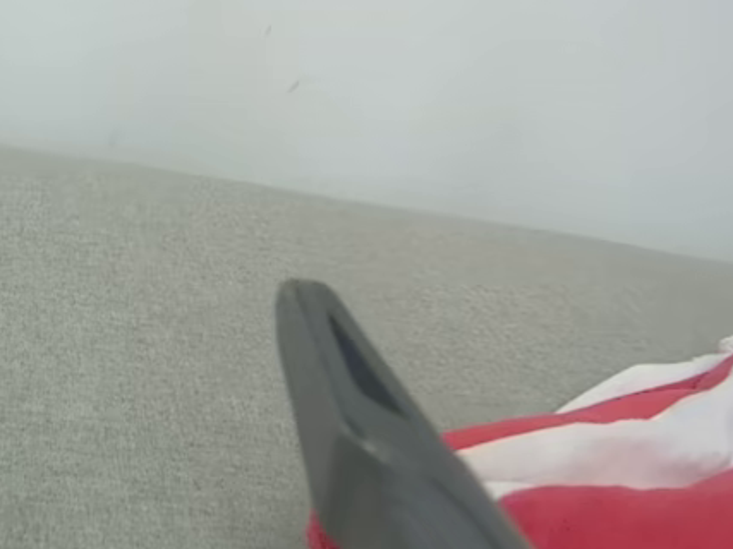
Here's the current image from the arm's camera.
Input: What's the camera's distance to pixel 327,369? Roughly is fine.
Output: Somewhere near 9 centimetres.
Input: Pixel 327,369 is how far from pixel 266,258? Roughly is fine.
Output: Just about 29 centimetres.
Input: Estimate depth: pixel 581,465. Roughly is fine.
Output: It's 27 centimetres away.
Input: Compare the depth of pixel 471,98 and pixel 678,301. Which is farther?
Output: It would be pixel 471,98.
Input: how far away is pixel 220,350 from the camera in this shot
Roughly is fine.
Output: I'd say 30 centimetres.
